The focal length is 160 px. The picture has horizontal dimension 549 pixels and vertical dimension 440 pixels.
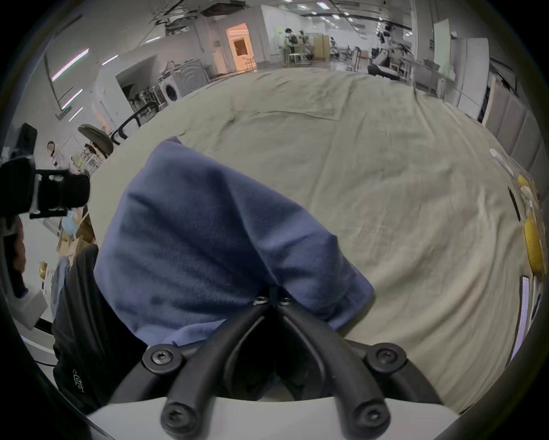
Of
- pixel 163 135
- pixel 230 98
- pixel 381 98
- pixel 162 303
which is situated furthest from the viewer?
pixel 230 98

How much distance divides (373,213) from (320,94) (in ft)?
1.127

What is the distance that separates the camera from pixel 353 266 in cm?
11.0

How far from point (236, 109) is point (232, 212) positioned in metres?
0.332

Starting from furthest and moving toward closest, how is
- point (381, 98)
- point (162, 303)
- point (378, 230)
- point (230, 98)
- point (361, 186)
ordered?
point (230, 98) → point (381, 98) → point (361, 186) → point (378, 230) → point (162, 303)

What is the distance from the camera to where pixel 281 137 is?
21.4 cm

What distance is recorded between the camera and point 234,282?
0.104 meters

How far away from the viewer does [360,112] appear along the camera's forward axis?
9.39 inches

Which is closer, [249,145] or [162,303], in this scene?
[162,303]

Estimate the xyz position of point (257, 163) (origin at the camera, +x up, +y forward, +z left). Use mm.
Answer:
(68, 189, 21)

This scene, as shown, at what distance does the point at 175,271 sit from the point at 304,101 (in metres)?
0.373

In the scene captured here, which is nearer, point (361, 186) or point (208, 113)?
point (361, 186)

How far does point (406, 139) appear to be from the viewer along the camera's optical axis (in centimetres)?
18.3

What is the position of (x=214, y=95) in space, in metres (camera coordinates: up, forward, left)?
(0.478, 0.479, 0.230)

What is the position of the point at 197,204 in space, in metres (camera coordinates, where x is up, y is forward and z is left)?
(0.011, 0.102, 0.052)

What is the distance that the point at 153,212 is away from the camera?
104 mm

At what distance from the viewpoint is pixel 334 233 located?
129mm

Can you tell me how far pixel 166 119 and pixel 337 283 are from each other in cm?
76.5

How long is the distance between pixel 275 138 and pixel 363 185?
139mm

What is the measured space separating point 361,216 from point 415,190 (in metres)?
0.084

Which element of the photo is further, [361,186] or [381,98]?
[381,98]

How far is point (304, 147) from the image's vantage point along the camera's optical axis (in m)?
0.193

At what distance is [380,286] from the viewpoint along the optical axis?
0.100 metres
